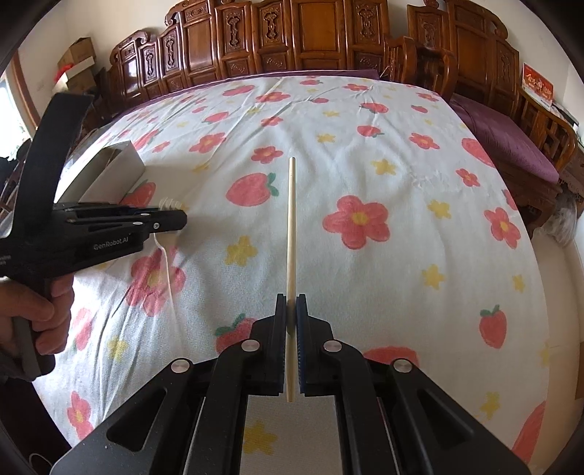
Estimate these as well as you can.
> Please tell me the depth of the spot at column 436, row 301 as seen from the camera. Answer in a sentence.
The spot at column 436, row 301 lies at roughly 5.2 inches from the camera.
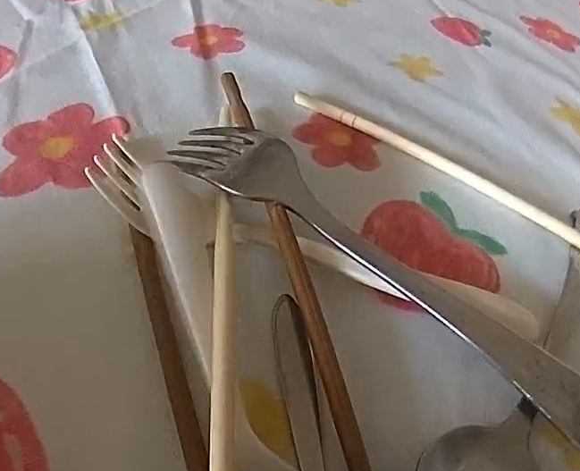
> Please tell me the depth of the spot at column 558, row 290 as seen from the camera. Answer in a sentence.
The spot at column 558, row 290 lies at roughly 6.9 inches from the camera.
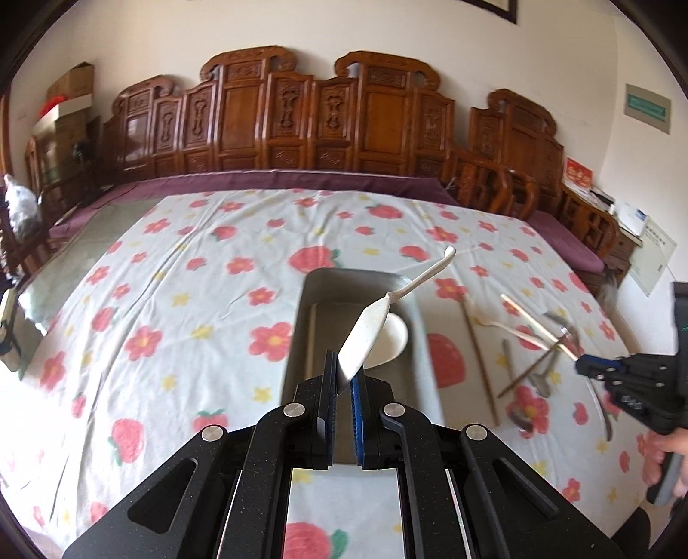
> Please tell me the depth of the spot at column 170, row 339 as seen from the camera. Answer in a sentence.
The spot at column 170, row 339 lies at roughly 10.4 inches from the camera.
